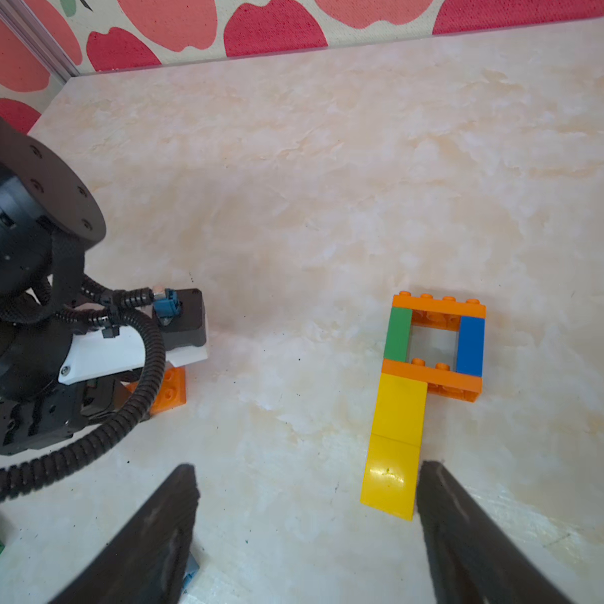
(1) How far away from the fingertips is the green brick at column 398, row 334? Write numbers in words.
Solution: One hundred seventy-one millimetres
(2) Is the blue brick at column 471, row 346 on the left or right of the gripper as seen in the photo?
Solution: Right
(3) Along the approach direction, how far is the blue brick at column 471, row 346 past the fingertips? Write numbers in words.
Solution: One hundred thirty millimetres
